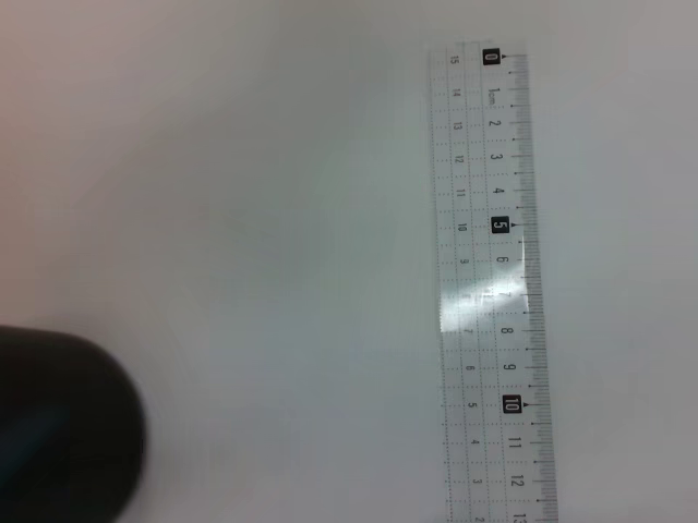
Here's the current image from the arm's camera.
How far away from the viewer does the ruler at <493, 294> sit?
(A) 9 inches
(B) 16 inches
(A)
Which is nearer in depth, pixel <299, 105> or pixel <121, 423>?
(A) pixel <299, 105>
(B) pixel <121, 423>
(B)
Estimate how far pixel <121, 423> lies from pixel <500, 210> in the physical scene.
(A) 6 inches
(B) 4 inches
(A)
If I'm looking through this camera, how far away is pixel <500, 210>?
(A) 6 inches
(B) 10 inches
(B)
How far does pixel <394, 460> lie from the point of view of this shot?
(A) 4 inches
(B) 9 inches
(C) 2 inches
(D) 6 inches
(B)
